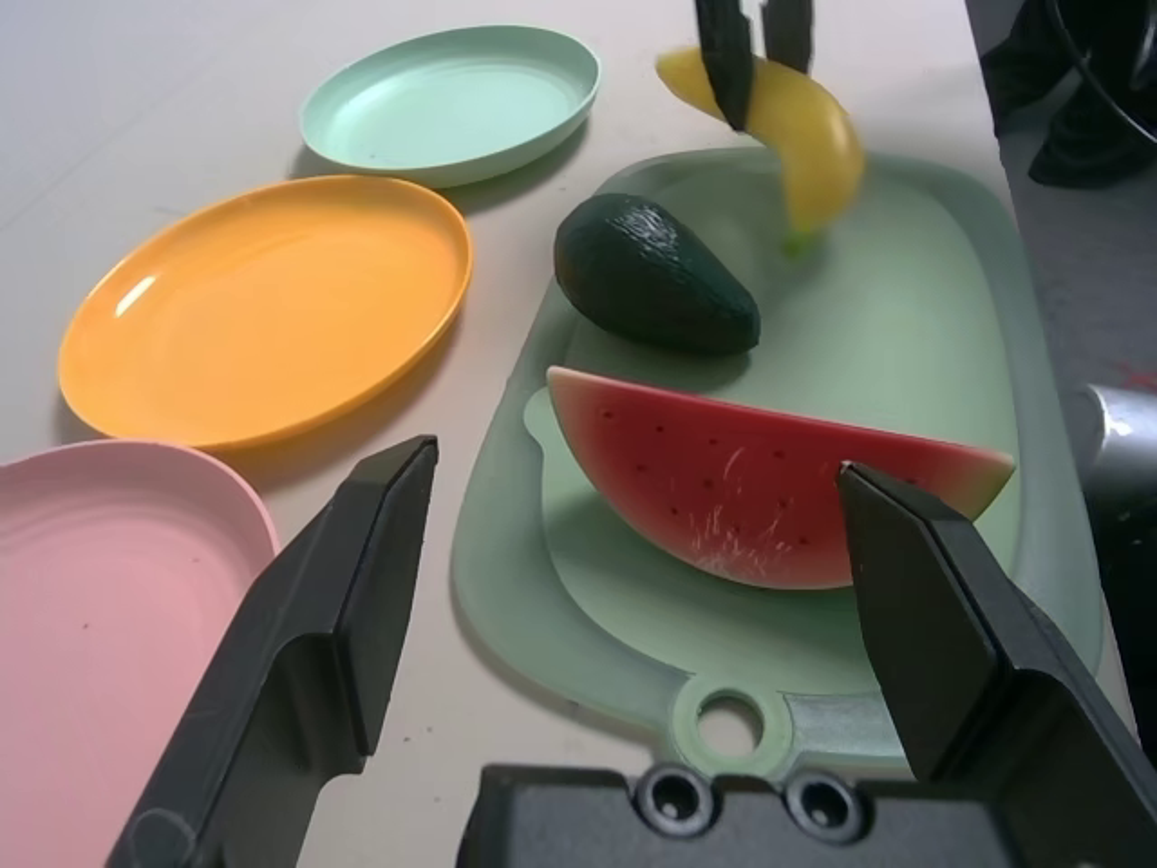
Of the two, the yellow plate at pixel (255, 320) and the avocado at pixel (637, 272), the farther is the yellow plate.
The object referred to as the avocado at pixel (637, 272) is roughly 88 mm long.
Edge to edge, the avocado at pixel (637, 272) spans 54 mm.
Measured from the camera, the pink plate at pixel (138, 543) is 279 mm away.
